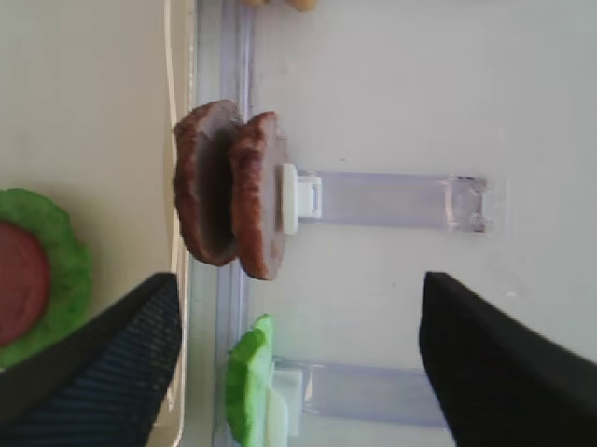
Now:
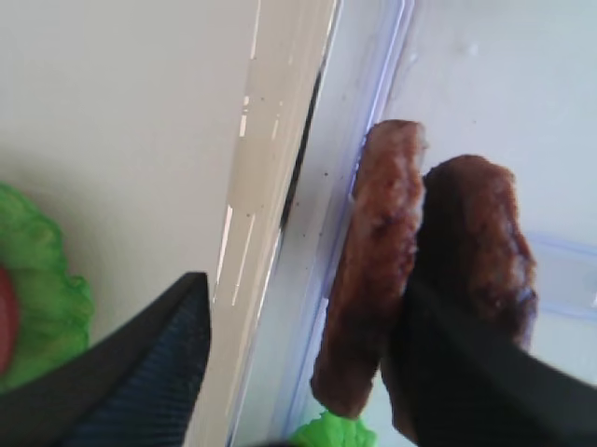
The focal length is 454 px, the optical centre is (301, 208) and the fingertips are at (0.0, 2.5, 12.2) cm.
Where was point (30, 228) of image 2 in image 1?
[52, 216]
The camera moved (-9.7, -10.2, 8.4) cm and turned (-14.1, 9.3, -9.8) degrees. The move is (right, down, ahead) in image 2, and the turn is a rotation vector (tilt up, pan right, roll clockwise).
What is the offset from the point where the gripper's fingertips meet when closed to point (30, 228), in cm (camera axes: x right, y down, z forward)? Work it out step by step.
Match in image 1: (52, 216)
Lens distortion: small
Without the rotation = (52, 216) rotated by (14.1, -9.3, 9.8) degrees = (-54, 40)
Shift in y = 40 - 228 = -188 px
Pixels from centre = 40 - 208 = -168 px
Depth = (focal length * move down - pixels from centre * move ahead) / shift = (454 * (-10.2) - (-168) * 8.4) / (-188) = (-4630.8 - (-1411.2)) / (-188) = -3219.6 / (-188) = 17.1 cm
Right of the camera = (x - centre x) * depth / focal length = (30 - 301) * 17.1 / 454 = -10.2 cm
Down from the camera = (y - centre y) * depth / focal length = (228 - 208) * 17.1 / 454 = 0.8 cm
From the fingertips = (right, down, depth) - fingertips = (-10.2, 0.8, 17.1) - (0.0, 2.5, 12.2) = (-10.2, -1.7, 4.9) cm
If I closed now, would that point be between the fingertips? no
